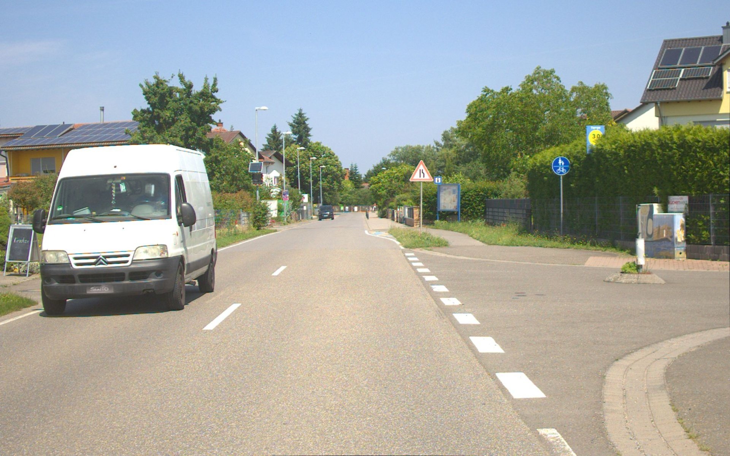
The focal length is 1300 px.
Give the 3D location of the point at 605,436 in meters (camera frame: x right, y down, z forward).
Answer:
(1.57, 1.37, 8.44)

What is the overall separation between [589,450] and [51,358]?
21.6 feet

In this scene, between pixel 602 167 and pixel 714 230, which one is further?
pixel 602 167

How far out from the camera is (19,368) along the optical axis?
1214cm

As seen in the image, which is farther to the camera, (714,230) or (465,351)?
(714,230)

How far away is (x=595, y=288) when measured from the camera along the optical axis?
75.0 feet

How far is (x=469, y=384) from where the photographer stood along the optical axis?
10.8m

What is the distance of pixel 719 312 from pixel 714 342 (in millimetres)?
3999

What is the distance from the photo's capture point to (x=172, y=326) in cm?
1581

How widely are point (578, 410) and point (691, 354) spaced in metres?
3.85

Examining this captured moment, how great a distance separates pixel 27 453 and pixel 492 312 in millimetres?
10884

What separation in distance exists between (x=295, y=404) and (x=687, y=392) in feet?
10.3

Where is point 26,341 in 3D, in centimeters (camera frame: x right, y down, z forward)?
(-383, 133, 1483)

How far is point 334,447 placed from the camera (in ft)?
26.6

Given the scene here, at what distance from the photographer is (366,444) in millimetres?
8142

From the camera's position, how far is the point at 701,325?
639 inches

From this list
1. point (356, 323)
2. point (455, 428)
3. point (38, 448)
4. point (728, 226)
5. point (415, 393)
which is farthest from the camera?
point (728, 226)

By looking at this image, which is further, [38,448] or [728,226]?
[728,226]

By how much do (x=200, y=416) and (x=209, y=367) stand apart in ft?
8.94

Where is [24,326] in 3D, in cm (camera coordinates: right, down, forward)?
(-434, 131, 1673)

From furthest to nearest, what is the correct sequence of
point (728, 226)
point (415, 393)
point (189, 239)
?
point (728, 226), point (189, 239), point (415, 393)

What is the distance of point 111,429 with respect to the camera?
8.66 m

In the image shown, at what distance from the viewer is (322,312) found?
17.7 metres
